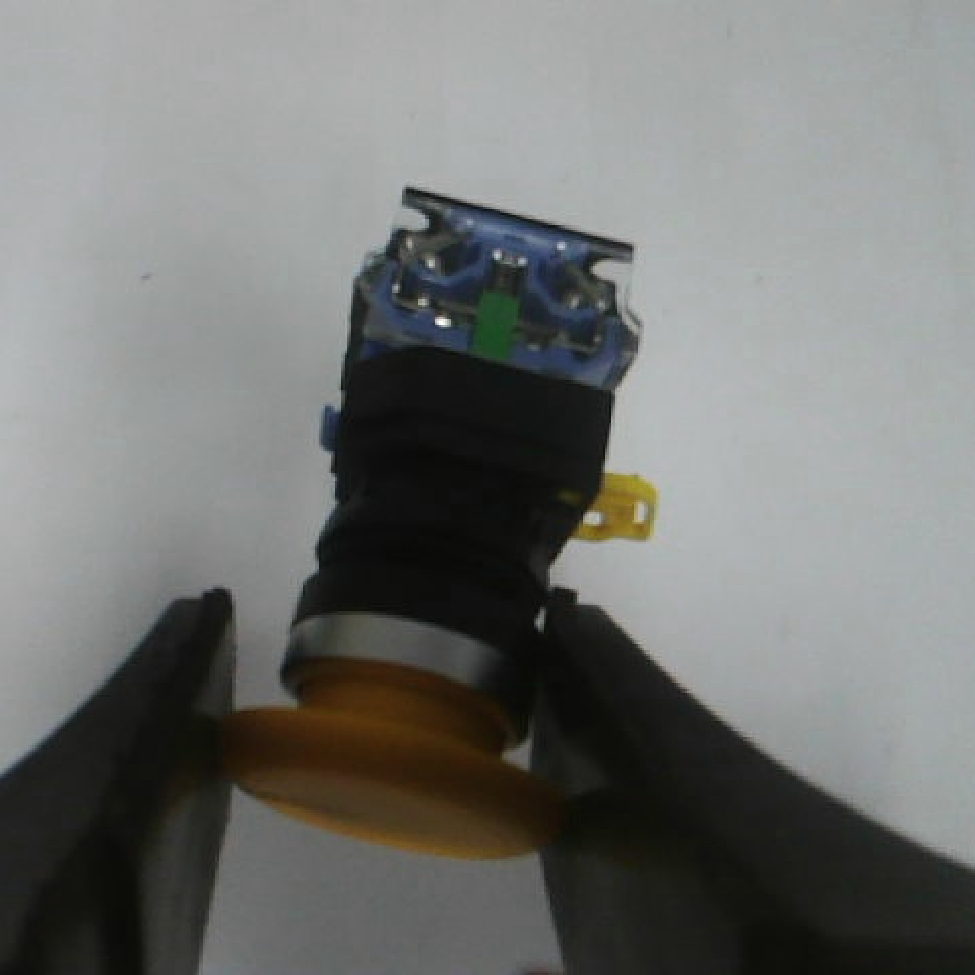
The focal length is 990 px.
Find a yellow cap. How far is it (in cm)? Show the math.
Position in the image: (382, 756)
Edge pixels: (232, 715), (560, 797)
Span in pixels = √((560 - 232)² + (797 - 715)²) = 338 px
Real span ≈ 3.5 cm
Distance = focal length · real span / span in pixels = 990 · 3.5 / 338 = 10.3 cm
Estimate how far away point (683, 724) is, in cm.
8.9
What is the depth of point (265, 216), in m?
0.201
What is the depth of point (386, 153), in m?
0.203
